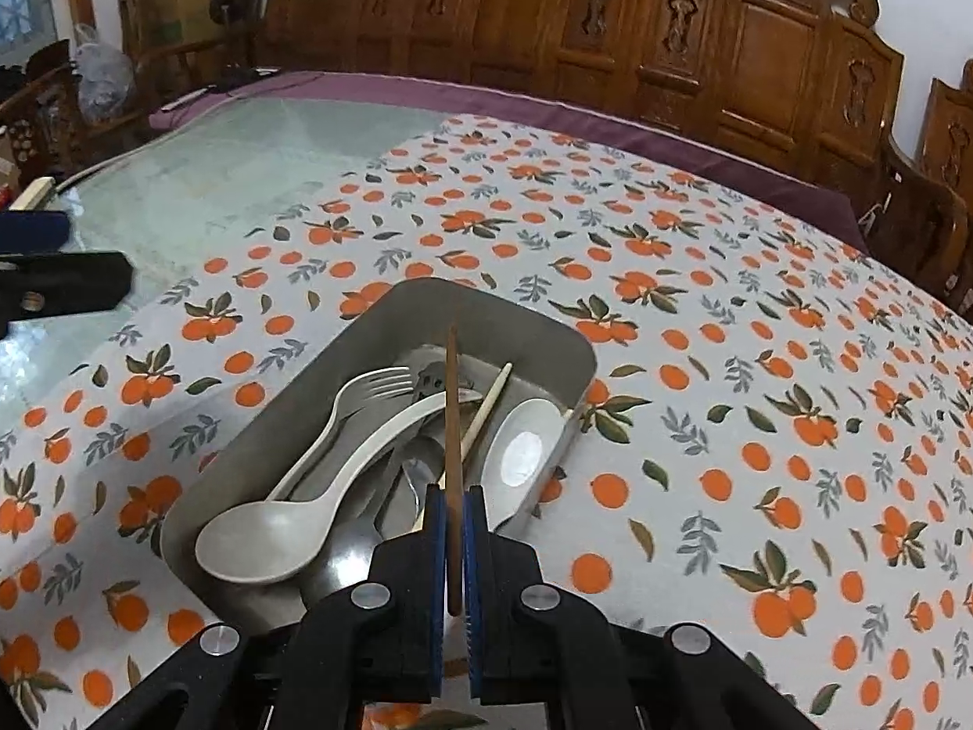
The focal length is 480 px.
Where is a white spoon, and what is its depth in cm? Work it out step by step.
Location: (527, 436)
Endpoints: (489, 447), (537, 475)
Apparent span = √((537 - 489)² + (475 - 447)²) = 56 px
True span ≈ 2.7 cm
Depth = focal length × true span / apparent span = 480 × 2.7 / 56 = 23.1 cm
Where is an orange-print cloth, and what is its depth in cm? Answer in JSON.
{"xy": [792, 468], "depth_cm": 24.8}
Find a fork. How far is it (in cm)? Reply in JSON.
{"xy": [388, 382], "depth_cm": 27.7}
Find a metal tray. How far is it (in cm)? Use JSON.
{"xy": [406, 326], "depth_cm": 29.2}
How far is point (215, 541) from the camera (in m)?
0.19
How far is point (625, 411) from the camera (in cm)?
27.9
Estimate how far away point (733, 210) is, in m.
0.48
